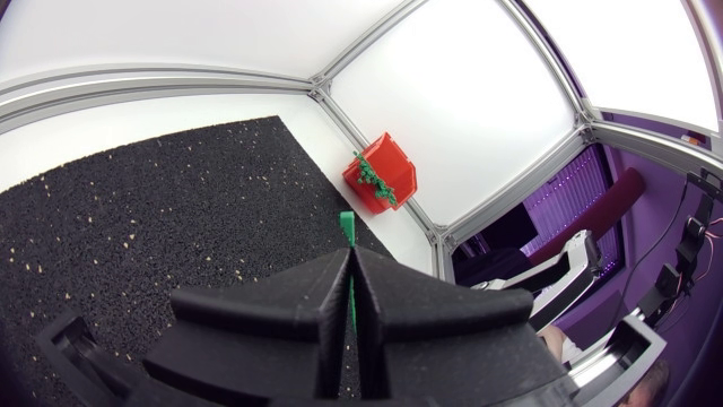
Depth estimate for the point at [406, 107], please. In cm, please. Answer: ~81.4 cm
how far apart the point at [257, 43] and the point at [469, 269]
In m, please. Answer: ~1.181 m
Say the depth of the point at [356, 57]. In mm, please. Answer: ~793 mm
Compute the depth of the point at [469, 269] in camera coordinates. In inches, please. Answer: ~41.7 in
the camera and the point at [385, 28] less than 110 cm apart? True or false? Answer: true
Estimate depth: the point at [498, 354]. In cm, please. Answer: ~3.0 cm
